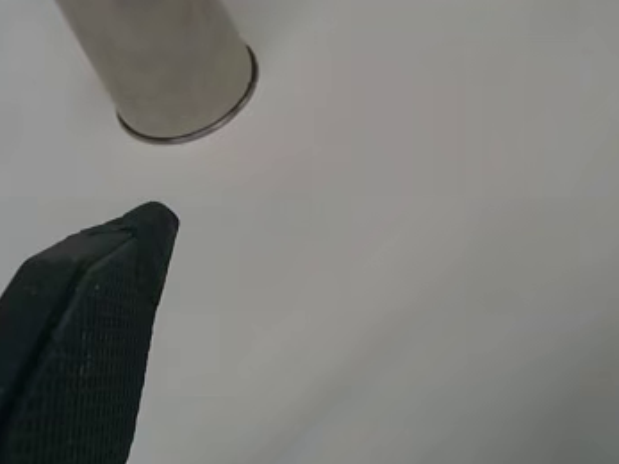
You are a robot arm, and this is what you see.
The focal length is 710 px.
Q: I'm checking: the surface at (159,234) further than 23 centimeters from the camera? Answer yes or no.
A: no
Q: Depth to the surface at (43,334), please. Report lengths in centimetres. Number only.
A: 7
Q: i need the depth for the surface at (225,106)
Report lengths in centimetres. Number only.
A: 25
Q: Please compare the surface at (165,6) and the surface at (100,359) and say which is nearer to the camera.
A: surface at (100,359)
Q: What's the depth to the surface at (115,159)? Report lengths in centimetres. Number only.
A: 25
